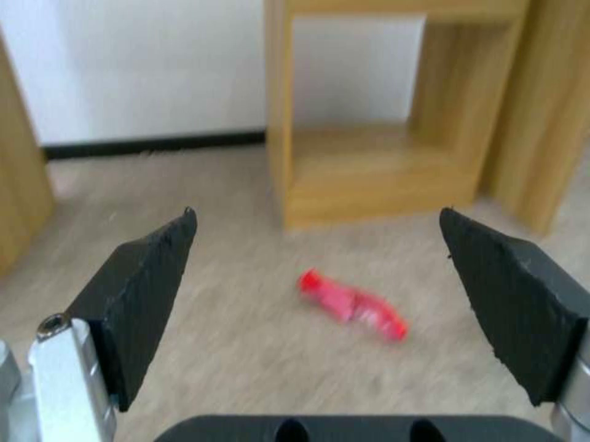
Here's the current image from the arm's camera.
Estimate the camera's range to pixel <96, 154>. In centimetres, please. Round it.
108

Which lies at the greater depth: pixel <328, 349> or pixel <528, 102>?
pixel <528, 102>

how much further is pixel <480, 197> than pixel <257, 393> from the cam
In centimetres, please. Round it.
45

